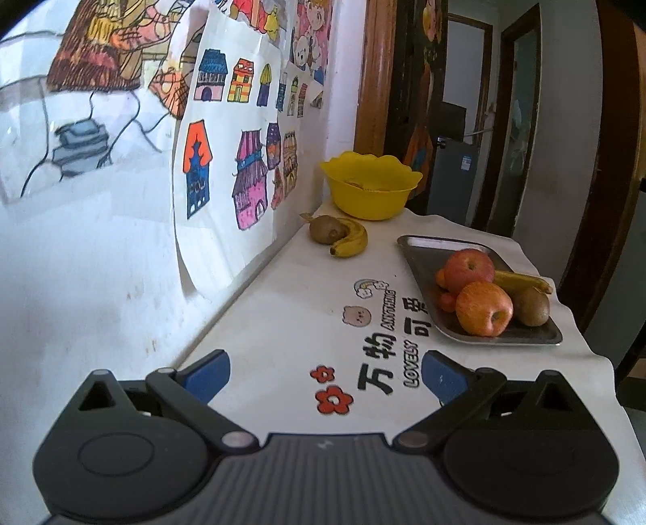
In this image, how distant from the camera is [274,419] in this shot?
8.07 inches

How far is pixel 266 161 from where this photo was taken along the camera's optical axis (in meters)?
0.343

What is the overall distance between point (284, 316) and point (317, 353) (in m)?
0.066

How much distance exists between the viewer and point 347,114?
2.172 ft

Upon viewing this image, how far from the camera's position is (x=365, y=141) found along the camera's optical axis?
68.2 cm

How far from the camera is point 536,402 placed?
0.064 metres

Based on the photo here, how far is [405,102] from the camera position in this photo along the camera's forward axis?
2.869 feet

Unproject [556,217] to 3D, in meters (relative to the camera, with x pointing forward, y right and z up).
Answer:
(1.115, 1.123, 0.301)

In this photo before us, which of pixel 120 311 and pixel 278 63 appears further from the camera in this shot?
pixel 278 63

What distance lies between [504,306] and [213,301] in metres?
0.307

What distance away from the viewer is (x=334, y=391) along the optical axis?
237 millimetres

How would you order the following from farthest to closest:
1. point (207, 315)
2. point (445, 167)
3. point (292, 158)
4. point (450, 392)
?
point (445, 167)
point (292, 158)
point (207, 315)
point (450, 392)

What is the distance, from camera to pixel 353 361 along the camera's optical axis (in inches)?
10.67

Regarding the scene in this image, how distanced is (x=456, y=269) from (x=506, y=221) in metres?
2.397

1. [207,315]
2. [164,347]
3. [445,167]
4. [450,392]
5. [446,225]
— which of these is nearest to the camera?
[450,392]

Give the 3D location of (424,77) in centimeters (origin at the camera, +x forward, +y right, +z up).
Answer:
(97.1, 39.9, 82.0)

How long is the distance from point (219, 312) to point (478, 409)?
0.287 meters

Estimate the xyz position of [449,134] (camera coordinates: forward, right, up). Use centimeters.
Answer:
(208.7, 100.3, 117.5)

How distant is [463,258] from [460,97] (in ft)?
8.101

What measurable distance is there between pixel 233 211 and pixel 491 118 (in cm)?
264.0

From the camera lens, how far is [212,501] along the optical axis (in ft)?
0.119

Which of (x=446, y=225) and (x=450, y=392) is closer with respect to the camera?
(x=450, y=392)

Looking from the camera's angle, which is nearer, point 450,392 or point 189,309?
point 450,392
